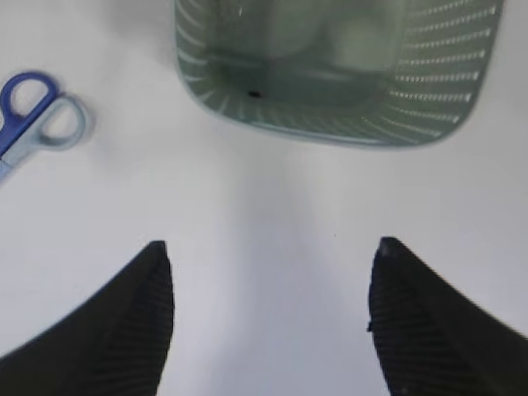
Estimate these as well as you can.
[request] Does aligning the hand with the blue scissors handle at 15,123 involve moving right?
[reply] no
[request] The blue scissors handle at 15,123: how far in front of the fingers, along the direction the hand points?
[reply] 169 mm along the approach axis.
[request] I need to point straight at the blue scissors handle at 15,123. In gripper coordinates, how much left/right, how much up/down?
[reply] You'd move 147 mm left and 28 mm down.
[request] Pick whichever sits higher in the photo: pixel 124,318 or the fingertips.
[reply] The fingertips are higher in the photo.
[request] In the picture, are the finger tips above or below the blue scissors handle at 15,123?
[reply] In the picture, the finger tips are below the blue scissors handle at 15,123.
